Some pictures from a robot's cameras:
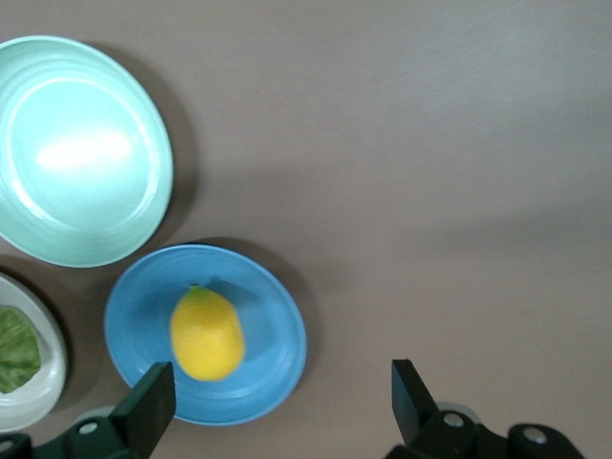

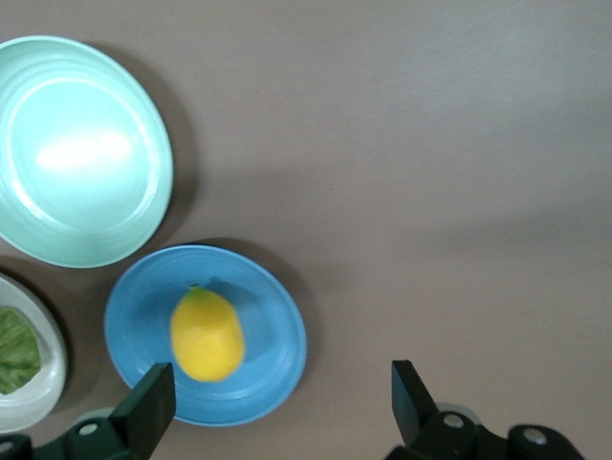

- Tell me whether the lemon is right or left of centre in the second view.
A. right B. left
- B. left
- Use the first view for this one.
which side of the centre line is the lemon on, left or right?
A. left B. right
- A. left
